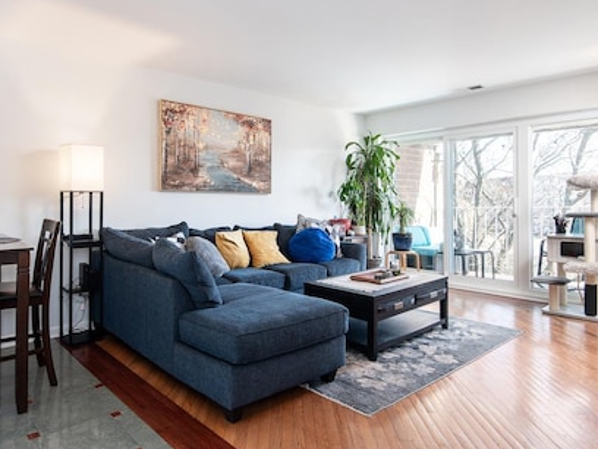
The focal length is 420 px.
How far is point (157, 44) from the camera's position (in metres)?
3.35

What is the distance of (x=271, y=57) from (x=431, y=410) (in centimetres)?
307

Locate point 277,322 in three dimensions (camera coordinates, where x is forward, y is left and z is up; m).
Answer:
(2.39, 0.13, -0.54)

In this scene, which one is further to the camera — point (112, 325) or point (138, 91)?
point (138, 91)

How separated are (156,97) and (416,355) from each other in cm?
330

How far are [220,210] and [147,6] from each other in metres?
2.42

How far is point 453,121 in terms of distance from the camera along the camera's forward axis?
18.9 ft

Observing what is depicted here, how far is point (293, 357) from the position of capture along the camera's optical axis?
248 cm

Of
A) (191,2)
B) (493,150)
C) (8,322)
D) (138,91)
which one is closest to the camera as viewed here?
(191,2)

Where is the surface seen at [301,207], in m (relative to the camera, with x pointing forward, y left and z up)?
(5.78, 0.00, 0.24)

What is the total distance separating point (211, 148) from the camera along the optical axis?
452cm

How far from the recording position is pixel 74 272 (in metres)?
3.54

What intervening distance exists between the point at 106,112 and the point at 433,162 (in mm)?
4547

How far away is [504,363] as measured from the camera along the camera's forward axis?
330cm

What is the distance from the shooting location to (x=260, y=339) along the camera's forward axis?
2.26m

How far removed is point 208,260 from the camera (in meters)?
3.54

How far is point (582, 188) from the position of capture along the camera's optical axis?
4.59m

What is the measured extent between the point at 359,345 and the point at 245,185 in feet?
7.68

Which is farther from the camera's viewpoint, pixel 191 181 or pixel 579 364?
pixel 191 181

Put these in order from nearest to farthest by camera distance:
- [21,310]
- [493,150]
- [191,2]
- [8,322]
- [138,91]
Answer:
[21,310]
[191,2]
[8,322]
[138,91]
[493,150]

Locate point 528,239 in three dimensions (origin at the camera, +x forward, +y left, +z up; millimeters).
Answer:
(5363, -2667, -161)

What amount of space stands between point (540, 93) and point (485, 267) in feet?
7.23

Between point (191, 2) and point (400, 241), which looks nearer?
point (191, 2)
